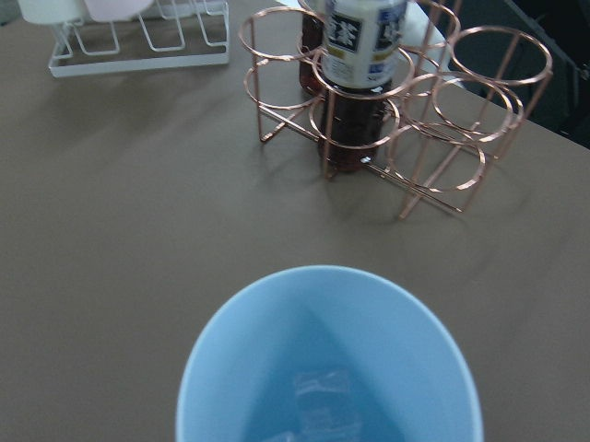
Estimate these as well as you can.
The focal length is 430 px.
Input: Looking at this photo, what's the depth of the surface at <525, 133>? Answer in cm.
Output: 47.4 centimeters from the camera.
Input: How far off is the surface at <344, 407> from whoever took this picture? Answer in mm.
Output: I'd say 189 millimeters.
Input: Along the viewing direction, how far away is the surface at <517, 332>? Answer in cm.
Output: Close to 34.9 centimeters.
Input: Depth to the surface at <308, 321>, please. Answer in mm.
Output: The depth is 164 millimeters.
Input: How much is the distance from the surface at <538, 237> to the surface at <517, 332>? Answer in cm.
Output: Roughly 10.3 centimeters in a straight line.
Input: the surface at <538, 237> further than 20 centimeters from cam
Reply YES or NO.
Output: YES
